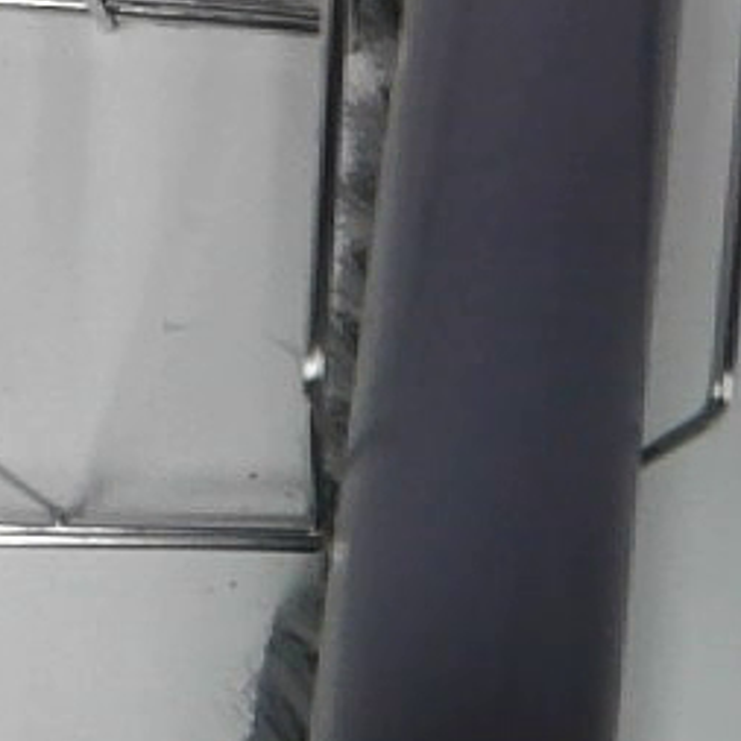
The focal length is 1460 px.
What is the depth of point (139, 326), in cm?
23.8
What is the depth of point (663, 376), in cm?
25.1
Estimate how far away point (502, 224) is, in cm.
14.9
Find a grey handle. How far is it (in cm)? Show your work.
Pixel: (484, 481)
Edges: (333, 586), (622, 611)
Apparent size = √((622 - 333)² + (611 - 586)²) = 290 px
Real size ≈ 3.0 cm
Distance from the camera = focal length × real size / apparent size = 1460 × 3.0 / 290 = 15.1 cm
